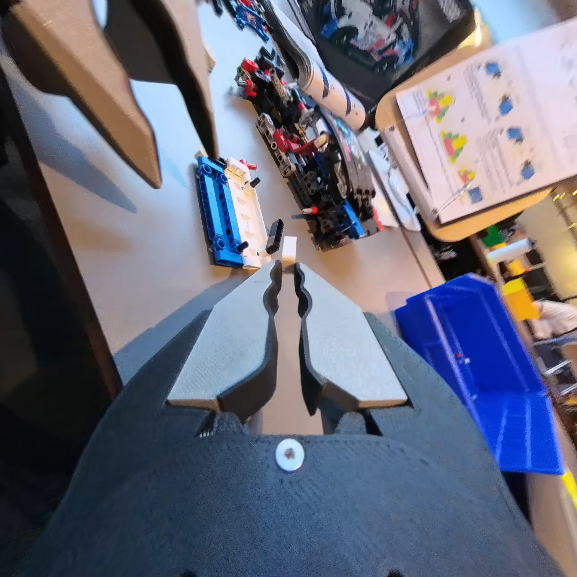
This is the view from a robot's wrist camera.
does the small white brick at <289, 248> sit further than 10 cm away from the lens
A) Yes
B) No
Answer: A
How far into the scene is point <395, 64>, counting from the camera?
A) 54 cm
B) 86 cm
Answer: A
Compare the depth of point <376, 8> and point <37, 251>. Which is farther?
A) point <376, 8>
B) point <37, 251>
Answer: A
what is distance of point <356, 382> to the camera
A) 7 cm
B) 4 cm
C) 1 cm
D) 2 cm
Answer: A
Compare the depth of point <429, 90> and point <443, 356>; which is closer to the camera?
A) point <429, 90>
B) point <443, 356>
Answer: B
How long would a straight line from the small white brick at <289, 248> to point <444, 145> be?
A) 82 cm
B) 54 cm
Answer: B
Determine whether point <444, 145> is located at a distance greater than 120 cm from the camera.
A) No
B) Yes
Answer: A
